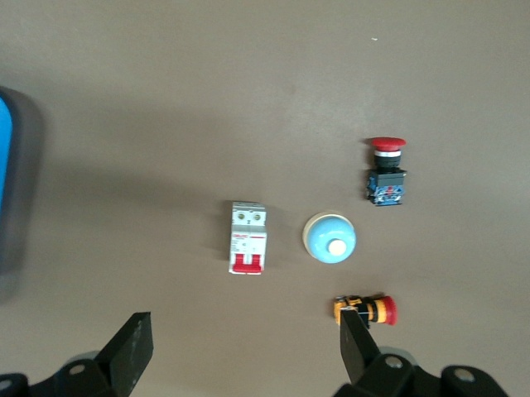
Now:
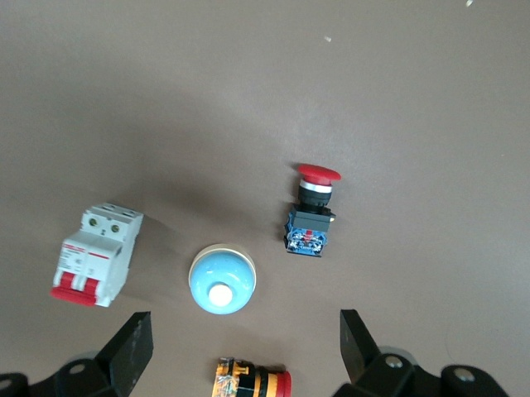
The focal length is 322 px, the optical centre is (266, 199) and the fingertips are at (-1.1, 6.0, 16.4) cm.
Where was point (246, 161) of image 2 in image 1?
[329, 147]
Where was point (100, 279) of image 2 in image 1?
[261, 253]
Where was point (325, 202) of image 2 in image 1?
[397, 163]
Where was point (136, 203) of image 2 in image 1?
[255, 197]
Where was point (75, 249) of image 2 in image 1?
[241, 236]
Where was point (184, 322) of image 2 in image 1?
[305, 276]
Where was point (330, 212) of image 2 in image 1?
[401, 170]
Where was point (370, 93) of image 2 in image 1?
[413, 72]
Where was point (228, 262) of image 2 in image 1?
[335, 223]
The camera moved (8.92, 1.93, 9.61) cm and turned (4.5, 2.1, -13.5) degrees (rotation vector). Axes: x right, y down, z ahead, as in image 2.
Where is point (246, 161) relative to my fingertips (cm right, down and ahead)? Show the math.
Same point in image 1: (329, 147)
Lens distortion: small
Corrected for the turn = (329, 147) rotated by (-4.5, -2.1, 13.5) degrees = (324, 187)
Shift in x = 324 - 246 = 78 px
Pixels from centre = 324 - 266 = 58 px
Depth = (focal length * move right - pixels from centre * move ahead) / shift = (322 * 8.92 - 58 * 9.61) / 78 = (2872.24 - 557.38) / 78 = 2314.86 / 78 = 29.7 cm
Right of the camera = (x - centre x) * depth / focal length = (246 - 266) * 29.7 / 322 = -1.8 cm
Down from the camera = (y - centre y) * depth / focal length = (161 - 199) * 29.7 / 322 = -3.5 cm
Offset = (right, down, depth) - fingertips = (-1.8, -3.5, 29.7) - (-1.1, 6.0, 16.4) = (-0.7, -9.5, 13.3) cm
Between the fingers? no
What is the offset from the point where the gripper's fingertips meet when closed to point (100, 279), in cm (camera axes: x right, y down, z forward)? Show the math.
Same point in image 1: (261, 253)
Lens distortion: small
Corrected for the turn = (261, 253) rotated by (-4.5, -2.1, 13.5) degrees = (233, 275)
Shift in x = 233 - 100 = 133 px
Pixels from centre = 233 - 266 = -33 px
Depth = (focal length * move right - pixels from centre * move ahead) / shift = (322 * 8.92 - (-33) * 9.61) / 133 = (2872.24 - (-317.13)) / 133 = 3189.37 / 133 = 24.0 cm
Right of the camera = (x - centre x) * depth / focal length = (100 - 266) * 24.0 / 322 = -12.4 cm
Down from the camera = (y - centre y) * depth / focal length = (279 - 199) * 24.0 / 322 = 6.0 cm
Offset = (right, down, depth) - fingertips = (-12.4, 6.0, 24.0) - (-1.1, 6.0, 16.4) = (-11.3, 0.0, 7.6) cm
Between the fingers? no
